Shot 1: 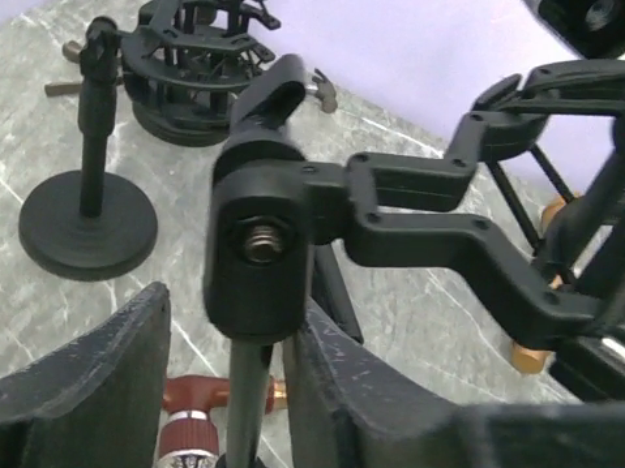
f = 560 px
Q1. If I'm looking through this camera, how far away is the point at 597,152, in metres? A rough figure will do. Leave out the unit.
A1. 0.69

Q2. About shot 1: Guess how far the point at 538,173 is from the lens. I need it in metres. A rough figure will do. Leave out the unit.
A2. 0.71

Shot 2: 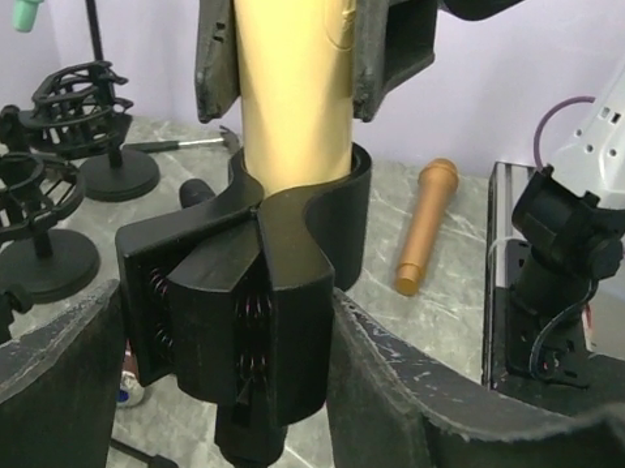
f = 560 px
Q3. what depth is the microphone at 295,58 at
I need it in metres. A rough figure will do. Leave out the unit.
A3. 0.14

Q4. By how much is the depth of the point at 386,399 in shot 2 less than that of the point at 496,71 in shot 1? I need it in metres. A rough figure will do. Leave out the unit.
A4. 0.58

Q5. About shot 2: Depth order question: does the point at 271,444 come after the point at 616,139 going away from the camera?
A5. no

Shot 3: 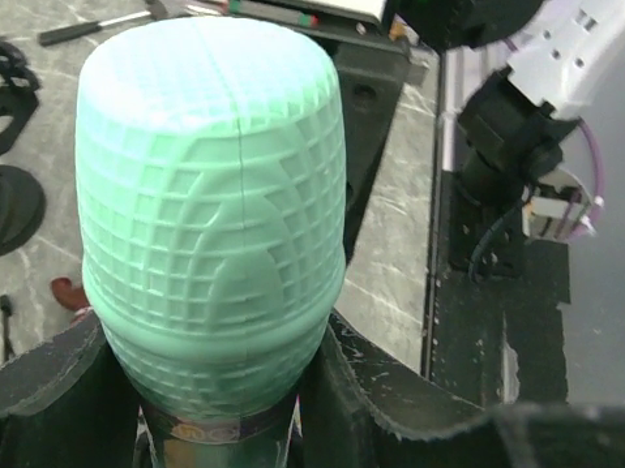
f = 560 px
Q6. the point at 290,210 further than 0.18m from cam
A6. no

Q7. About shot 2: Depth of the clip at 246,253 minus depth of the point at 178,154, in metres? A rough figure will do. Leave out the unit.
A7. -0.66

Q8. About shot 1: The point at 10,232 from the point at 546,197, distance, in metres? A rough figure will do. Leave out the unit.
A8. 0.57

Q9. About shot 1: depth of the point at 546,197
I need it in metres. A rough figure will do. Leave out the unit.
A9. 0.68

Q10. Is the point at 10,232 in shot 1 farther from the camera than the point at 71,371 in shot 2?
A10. yes

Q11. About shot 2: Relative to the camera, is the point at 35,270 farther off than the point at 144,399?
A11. yes

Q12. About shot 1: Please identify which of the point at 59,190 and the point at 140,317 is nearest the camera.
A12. point at 140,317

